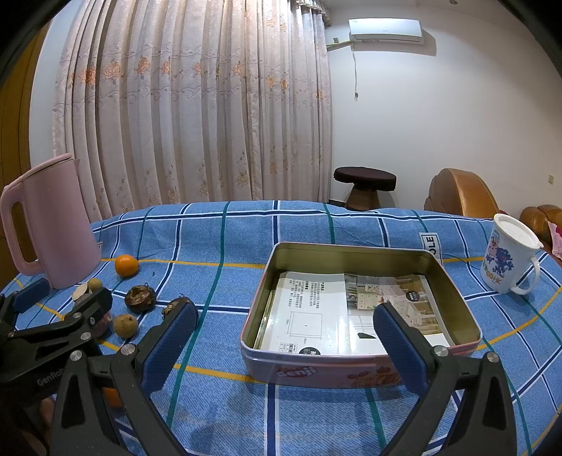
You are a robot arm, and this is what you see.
- Q: distance between the point at <305, 129> and the open tin box at <453, 295>?
- Straight line: 197.5cm.
- Is the open tin box at <453, 295> less than 40cm from the camera? Answer yes or no.
- yes
- How far does the point at <382, 91> lie from the point of view of this shot?
- Estimated at 171.8cm.
